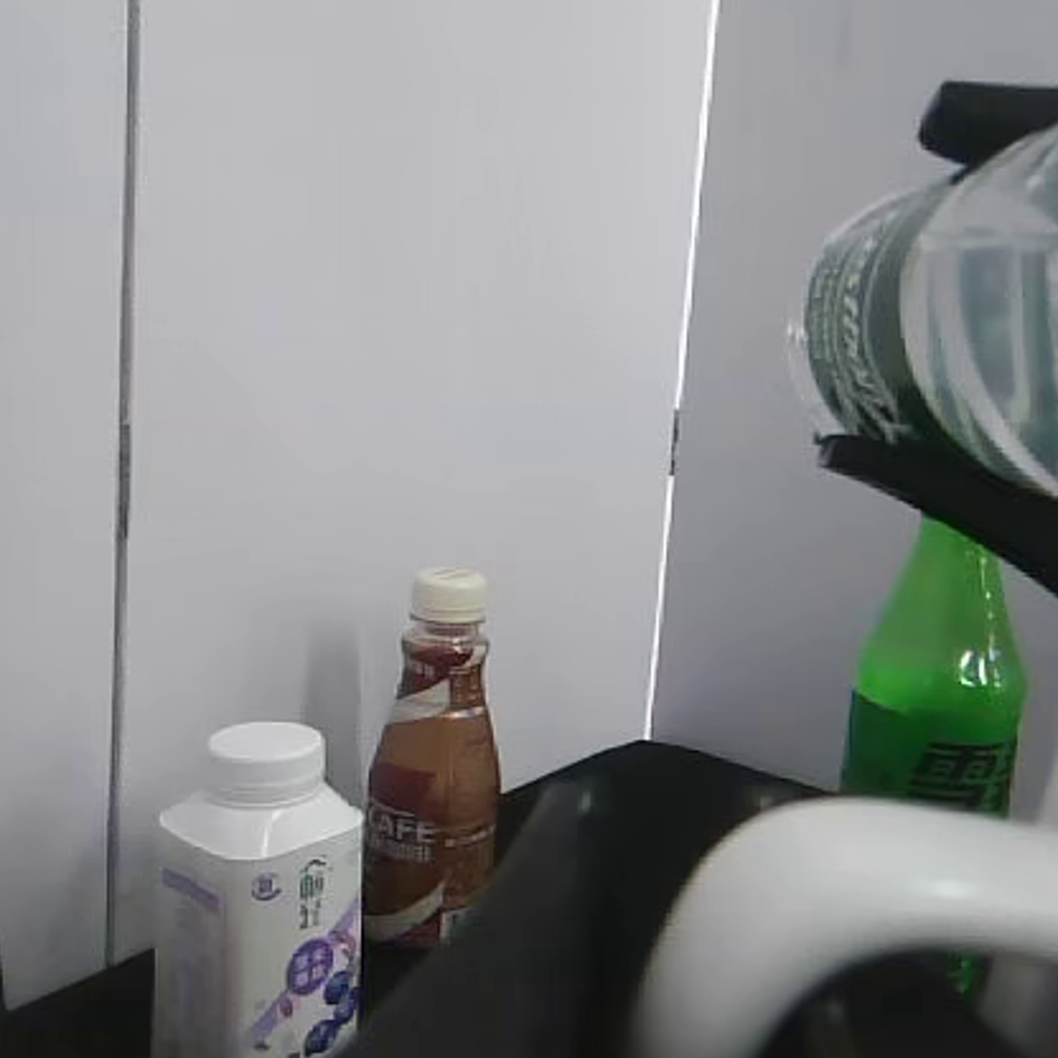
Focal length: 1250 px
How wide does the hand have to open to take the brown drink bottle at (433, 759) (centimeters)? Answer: Maybe 5.3 cm.
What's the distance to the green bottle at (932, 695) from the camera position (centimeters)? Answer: 44.5 cm.
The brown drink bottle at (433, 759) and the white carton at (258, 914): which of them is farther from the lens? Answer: The more distant is the brown drink bottle.
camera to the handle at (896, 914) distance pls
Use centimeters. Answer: I'd estimate 7.9 cm.
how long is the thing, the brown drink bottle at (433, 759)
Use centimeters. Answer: Roughly 15.9 cm at its longest.
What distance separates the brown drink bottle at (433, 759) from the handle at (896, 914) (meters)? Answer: They're about 0.468 m apart.
